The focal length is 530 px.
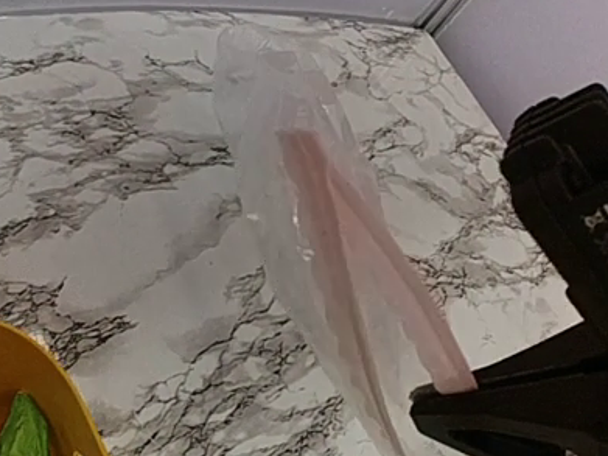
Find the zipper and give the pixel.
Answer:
(358, 246)

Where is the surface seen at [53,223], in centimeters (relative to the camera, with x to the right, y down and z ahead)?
(-18.1, -0.4, 35.0)

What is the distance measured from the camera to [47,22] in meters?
0.441

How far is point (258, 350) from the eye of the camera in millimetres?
371

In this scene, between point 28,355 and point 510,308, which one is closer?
point 28,355

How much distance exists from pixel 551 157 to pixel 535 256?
55.0cm

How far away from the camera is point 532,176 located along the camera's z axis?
0.088 m

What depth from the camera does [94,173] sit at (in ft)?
1.268

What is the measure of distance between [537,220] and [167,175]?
0.364 m

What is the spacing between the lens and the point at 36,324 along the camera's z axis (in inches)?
12.17

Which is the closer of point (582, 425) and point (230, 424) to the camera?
point (582, 425)

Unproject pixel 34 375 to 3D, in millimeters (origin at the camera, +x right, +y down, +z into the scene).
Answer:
(-128, 67, 220)

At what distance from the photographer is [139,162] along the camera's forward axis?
0.409 metres

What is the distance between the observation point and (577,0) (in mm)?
601

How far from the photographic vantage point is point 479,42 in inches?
29.17

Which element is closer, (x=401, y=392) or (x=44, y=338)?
(x=401, y=392)

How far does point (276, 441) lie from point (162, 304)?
4.80 inches

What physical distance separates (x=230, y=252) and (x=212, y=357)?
0.284 feet
